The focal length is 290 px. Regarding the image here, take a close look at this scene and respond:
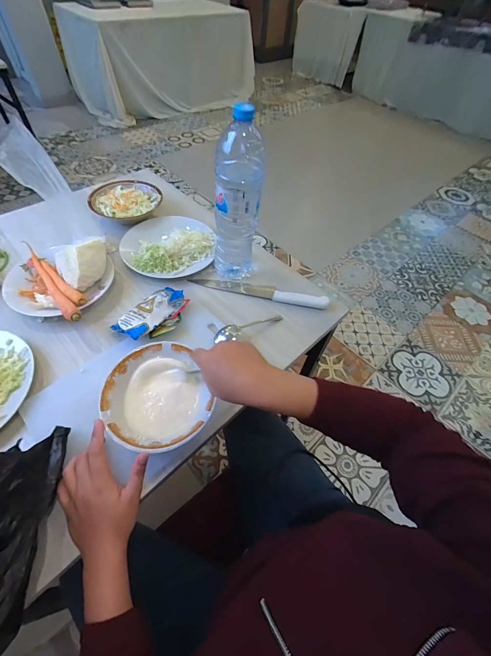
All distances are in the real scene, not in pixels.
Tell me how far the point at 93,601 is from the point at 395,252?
2.164m

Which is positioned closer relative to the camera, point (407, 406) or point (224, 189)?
point (407, 406)

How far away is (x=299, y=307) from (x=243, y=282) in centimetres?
14.2

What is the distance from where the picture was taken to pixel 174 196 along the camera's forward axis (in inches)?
36.24

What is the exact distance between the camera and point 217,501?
1.923ft

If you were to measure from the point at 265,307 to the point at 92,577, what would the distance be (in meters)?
0.497

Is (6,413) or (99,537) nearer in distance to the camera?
(99,537)

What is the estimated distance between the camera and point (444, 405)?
4.213ft

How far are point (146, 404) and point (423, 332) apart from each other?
5.072ft

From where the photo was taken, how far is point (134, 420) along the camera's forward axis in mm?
431

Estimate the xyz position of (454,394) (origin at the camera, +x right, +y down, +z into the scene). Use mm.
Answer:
(956, 305, 1332)

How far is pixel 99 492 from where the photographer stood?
0.354 meters

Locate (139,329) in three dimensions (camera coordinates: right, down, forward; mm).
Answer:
(-186, 3, 510)

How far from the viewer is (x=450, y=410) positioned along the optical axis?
4.179ft

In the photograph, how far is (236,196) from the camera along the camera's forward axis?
0.505 meters

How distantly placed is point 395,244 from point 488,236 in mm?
730

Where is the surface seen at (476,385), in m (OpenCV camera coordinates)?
(1.101, 0.273, 1.388)

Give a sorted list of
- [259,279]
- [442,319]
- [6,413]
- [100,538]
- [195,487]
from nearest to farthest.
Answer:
[100,538] < [6,413] < [259,279] < [195,487] < [442,319]

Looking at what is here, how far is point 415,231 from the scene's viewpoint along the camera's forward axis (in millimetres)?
2171

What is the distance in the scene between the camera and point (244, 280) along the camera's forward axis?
2.217ft

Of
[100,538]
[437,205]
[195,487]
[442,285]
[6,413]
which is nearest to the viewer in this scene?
[100,538]

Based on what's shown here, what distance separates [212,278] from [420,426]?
1.602 feet

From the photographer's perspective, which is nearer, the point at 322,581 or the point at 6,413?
the point at 322,581
